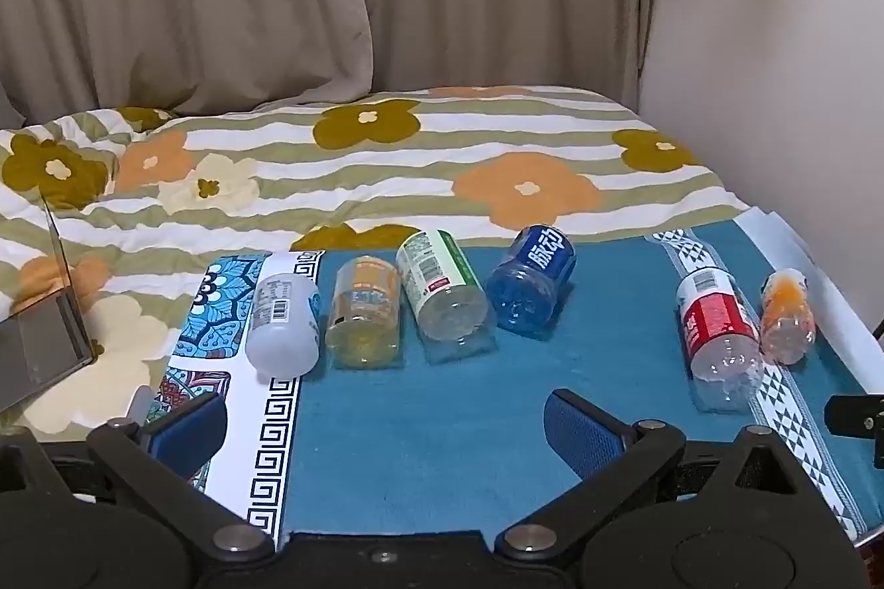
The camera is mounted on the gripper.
If the box drawn around the white cup near (284,324) is expanded until it covers the half-open laptop too, which vertical edge of the box stays where it was, the left or right one?
A. right
B. left
Answer: A. right
In a depth visualization where nearer surfaces are drawn brighter, which would appear brighter, the half-open laptop or the blue cup near (531,281)?
A. the blue cup
B. the half-open laptop
Answer: A. the blue cup
Suppose the planner flips the frame vertically. Which side, left or right, holds the half-open laptop?
A. left
B. right
Answer: A. left
In this frame rotated by 180 degrees, is the blue cup near (531,281) to the right or left of the yellow-labelled cup near (364,313)?
A. left
B. right
Answer: A. left
A gripper sweeps horizontally across the image from the left edge to the right edge. Which does it pass first, the green-and-white cup near (445,285) or the white cup near (284,324)?
A. the white cup
B. the green-and-white cup
Answer: A. the white cup
